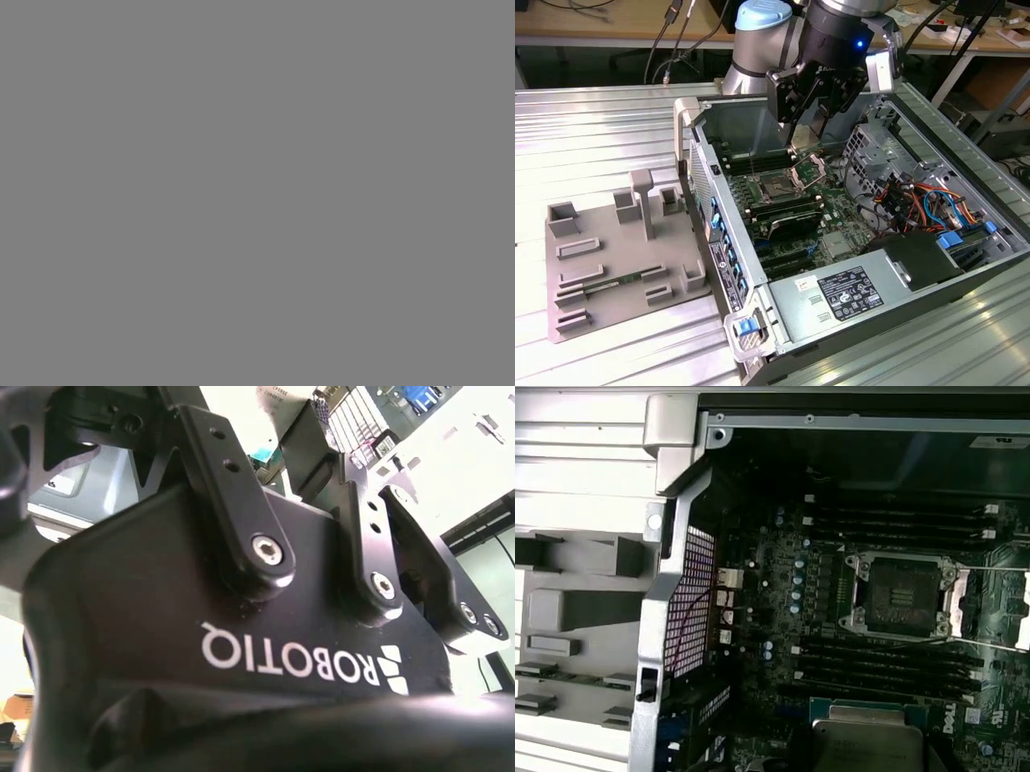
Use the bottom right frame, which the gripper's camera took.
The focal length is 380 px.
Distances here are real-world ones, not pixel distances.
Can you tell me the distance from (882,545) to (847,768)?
0.196 m

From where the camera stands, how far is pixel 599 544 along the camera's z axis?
1.106 ft

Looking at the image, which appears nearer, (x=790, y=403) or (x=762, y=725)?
(x=790, y=403)

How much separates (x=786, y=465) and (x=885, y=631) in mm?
143

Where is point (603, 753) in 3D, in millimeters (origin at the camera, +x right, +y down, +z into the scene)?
(-153, 158, 332)

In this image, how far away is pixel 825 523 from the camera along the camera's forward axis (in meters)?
0.301

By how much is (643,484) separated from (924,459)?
9.05 inches

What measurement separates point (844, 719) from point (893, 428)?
13.0 cm

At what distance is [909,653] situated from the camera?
28.8 cm

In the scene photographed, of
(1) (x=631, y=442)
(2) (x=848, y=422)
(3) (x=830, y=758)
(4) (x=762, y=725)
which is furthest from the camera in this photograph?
(1) (x=631, y=442)

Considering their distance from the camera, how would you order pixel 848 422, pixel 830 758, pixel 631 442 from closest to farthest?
pixel 830 758
pixel 848 422
pixel 631 442

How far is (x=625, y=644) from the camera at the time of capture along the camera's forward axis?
1.089 feet

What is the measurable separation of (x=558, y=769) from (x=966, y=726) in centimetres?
35.4

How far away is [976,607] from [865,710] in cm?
18.1

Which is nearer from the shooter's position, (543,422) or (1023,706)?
(1023,706)

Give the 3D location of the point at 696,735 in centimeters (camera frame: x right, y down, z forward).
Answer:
(-4.8, 9.8, 23.2)

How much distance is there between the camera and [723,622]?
0.983 ft

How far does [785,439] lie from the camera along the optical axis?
20.6 centimetres

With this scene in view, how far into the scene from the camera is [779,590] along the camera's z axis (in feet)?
1.008

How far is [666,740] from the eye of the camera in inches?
8.29

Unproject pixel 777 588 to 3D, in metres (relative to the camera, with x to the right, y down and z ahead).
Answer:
(0.003, 0.008, 0.308)

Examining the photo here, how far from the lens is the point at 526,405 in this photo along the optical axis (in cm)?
36.4
